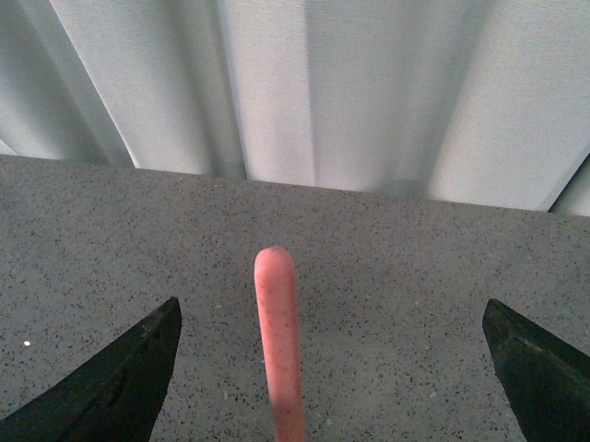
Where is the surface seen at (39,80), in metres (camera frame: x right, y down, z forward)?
(-0.259, -0.147, 0.367)

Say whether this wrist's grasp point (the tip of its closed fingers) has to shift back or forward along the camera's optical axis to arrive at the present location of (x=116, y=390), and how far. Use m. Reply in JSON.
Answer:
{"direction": "back", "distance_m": 0.030}

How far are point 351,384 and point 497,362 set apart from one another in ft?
0.576

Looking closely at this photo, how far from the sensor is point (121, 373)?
0.071 m

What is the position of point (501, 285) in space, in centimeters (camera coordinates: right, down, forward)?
(16.7, 4.9, 29.5)

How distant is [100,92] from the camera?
12.36 inches

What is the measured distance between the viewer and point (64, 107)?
0.401 m

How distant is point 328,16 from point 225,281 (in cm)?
20.9

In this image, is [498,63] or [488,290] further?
[488,290]

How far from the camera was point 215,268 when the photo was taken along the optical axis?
31.2 cm

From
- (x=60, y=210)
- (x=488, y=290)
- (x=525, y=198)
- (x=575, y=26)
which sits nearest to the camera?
(x=575, y=26)

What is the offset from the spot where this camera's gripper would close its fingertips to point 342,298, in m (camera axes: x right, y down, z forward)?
(0.029, 0.036, 0.191)

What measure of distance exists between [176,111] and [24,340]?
223 millimetres

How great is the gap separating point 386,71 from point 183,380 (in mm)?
271

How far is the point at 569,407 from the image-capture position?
0.234 feet

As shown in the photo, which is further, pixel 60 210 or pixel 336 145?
pixel 60 210

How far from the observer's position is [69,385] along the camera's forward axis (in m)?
0.067

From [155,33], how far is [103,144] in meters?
0.216

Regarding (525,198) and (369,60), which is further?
(525,198)

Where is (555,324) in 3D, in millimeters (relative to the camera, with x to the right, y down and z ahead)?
(196, 75, 274)

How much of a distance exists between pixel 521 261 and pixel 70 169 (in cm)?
45.2

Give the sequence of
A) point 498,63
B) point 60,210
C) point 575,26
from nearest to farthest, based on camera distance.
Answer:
point 575,26
point 498,63
point 60,210

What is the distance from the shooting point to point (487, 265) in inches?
12.06

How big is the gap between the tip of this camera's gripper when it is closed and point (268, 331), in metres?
0.033

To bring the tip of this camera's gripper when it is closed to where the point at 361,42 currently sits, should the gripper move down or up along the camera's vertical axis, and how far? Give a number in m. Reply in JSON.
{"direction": "up", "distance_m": 0.149}

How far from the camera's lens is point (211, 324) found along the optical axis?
281mm

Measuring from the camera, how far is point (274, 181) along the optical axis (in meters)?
0.378
